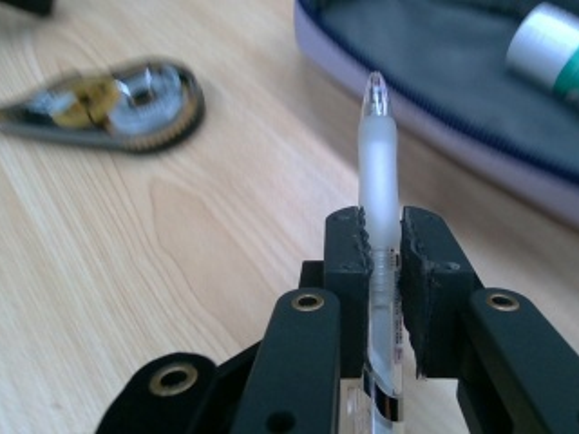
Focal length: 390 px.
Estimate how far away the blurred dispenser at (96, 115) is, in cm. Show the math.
Actual span ≈ 9.4 cm
Edge pixels: (7, 133), (203, 94)
Span in the image = sqrt((203 - 7)^2 + (133 - 94)^2) = 200 px
Depth = focal length * actual span / span in the image = 390 * 9.4 / 200 = 18.3 cm
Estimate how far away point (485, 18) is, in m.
0.20
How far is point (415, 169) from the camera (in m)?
0.16
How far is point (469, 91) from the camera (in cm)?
17.1
